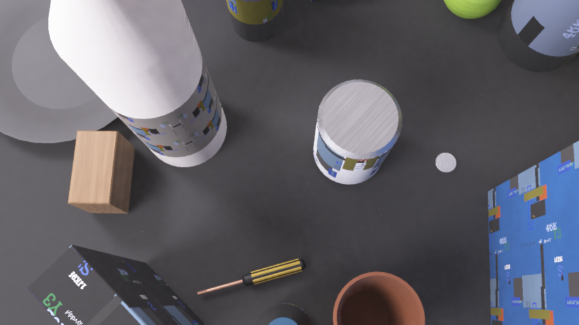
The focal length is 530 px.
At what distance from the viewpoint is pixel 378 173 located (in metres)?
0.556

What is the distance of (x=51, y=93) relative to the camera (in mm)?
578

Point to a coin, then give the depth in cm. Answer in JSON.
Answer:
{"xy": [446, 162], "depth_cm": 55.6}

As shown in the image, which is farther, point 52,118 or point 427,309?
point 52,118

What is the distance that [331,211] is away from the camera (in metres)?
0.546

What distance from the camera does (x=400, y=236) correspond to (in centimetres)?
53.9

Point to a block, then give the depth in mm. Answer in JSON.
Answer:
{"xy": [101, 172], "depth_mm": 499}

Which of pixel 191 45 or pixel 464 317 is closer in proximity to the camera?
pixel 191 45

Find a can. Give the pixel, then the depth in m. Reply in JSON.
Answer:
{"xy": [355, 130], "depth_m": 0.453}

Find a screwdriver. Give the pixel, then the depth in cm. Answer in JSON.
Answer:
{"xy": [265, 274], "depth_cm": 51.9}

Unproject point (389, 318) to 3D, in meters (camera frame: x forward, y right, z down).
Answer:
(0.511, 0.097, 0.152)

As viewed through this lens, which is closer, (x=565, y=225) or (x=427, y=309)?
(x=565, y=225)

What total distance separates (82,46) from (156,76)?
0.051 meters

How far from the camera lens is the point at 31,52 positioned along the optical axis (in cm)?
59.1

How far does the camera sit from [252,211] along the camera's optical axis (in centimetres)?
54.7

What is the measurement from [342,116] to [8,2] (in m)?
0.411

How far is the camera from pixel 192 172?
1.831 feet

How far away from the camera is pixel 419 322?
0.431 metres

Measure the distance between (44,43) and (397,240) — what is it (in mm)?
446

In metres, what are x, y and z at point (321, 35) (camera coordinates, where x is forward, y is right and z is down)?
(0.597, 0.036, -0.145)

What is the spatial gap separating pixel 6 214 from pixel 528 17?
1.868 ft
